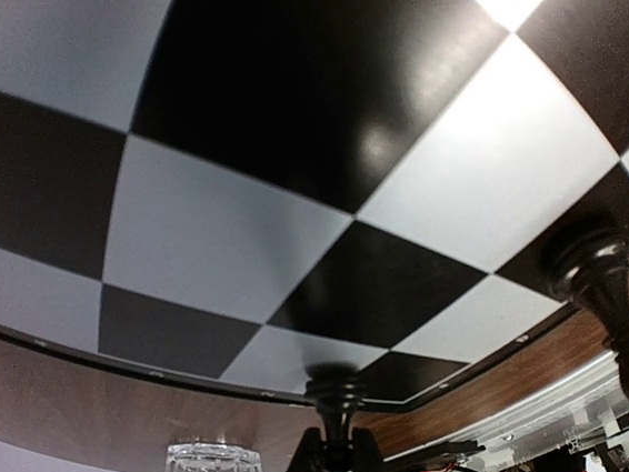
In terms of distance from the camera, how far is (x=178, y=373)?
8.6 cm

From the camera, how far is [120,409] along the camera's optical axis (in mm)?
153

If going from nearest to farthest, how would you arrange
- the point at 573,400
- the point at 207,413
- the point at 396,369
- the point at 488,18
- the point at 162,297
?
the point at 488,18
the point at 162,297
the point at 396,369
the point at 207,413
the point at 573,400

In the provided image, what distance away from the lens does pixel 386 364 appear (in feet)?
0.29

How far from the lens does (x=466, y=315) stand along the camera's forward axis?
75 mm

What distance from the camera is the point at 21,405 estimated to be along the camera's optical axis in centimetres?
15.9

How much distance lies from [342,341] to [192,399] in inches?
3.89

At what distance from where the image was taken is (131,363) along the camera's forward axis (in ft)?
0.27

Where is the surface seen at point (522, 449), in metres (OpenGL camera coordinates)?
(0.277, -0.284, -0.390)

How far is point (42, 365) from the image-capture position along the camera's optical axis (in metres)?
0.12

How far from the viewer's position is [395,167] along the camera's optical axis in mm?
46

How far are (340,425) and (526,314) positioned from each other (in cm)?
5.4

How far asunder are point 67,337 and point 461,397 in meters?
0.18

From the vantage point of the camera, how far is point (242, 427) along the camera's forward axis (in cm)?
17.6

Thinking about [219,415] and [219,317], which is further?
[219,415]

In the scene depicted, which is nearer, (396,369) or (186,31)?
(186,31)

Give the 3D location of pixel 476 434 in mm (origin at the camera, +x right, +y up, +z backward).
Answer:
(132, -163, -257)

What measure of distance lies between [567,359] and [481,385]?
5.1 centimetres

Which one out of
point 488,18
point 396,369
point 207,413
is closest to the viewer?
point 488,18

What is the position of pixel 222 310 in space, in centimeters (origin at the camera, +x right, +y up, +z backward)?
(-1.7, -1.3, -6.6)

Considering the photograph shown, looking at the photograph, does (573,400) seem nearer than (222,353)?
No

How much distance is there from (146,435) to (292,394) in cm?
15.3

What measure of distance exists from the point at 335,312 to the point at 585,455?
10.095 feet
